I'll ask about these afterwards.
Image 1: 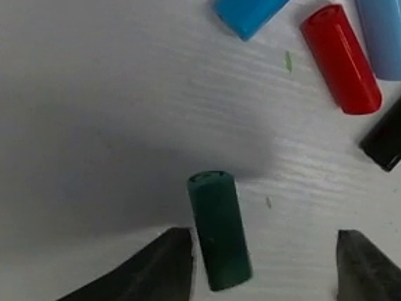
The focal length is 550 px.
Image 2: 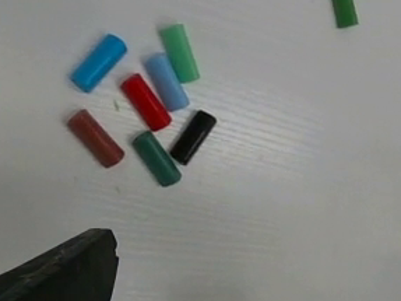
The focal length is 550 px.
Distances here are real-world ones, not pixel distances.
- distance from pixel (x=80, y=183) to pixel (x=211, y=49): 0.10m
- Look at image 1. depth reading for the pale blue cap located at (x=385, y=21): 0.14m
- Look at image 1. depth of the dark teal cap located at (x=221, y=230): 0.15m
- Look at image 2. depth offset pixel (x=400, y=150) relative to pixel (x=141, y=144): 0.08m
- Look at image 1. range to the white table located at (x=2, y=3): 0.13m
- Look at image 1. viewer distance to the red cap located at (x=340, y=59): 0.14m
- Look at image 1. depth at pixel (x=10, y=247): 0.15m
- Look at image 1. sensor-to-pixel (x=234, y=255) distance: 0.16m
